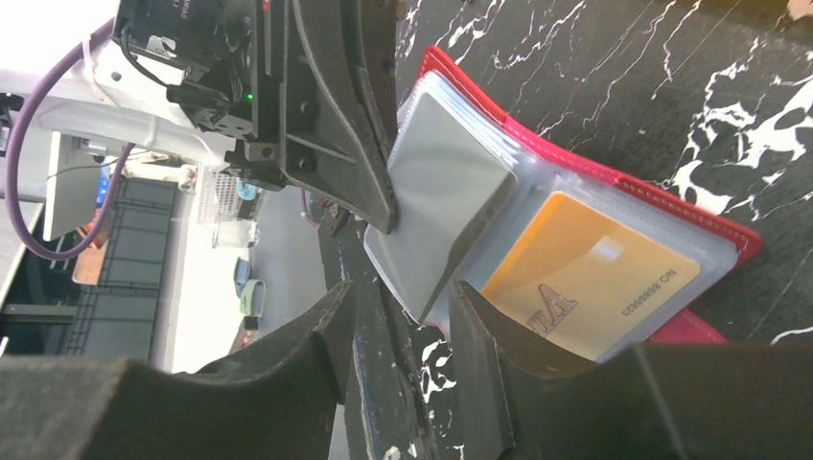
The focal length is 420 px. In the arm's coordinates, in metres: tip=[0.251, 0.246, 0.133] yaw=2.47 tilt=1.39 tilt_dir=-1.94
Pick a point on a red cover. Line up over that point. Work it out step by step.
Red cover: pixel (686, 328)
Spot straight below the gripper: (606, 313)
Offset right in the image: about 0.043 m
Offset up in the image: about -0.013 m
Image right, in the arm's axes = (cos(yaw), sin(yaw)) = (cos(2.47), sin(2.47)) = (-0.783, 0.622)
Image up, in the arm's axes = (-sin(yaw), cos(yaw)) = (-0.622, -0.783)
Move = offset right * image right + offset up * image up = 0.043 * (-0.783, 0.622) + (-0.013) * (-0.622, -0.783) = (-0.026, 0.037) m
Goal = tip + move = (0.251, 0.246) + (-0.026, 0.037) = (0.225, 0.283) m
Length of the move = sqrt((-0.026)^2 + 0.037^2) = 0.045 m
Lined up to begin with (within 0.02 m)? 0.045 >= 0.02, so no
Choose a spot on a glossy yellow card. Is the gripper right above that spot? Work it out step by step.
Glossy yellow card: pixel (585, 277)
Spot straight below the gripper: (606, 313)
Offset right in the image: about 0.041 m, after correcting for the viewing angle (in raw pixels, the point is left of the landing spot)
Offset up in the image: about 0.000 m
Image right, in the arm's axes = (cos(yaw), sin(yaw)) = (cos(2.47), sin(2.47)) = (-0.783, 0.622)
Image up, in the arm's axes = (-sin(yaw), cos(yaw)) = (-0.622, -0.783)
Move = offset right * image right + offset up * image up = 0.041 * (-0.783, 0.622) + 0.000 * (-0.622, -0.783) = (-0.032, 0.026) m
Goal = tip + move = (0.251, 0.246) + (-0.032, 0.026) = (0.219, 0.272) m
Length of the move = sqrt((-0.032)^2 + 0.026^2) = 0.041 m
Lined up (within 0.02 m)? 0.041 >= 0.02, so no
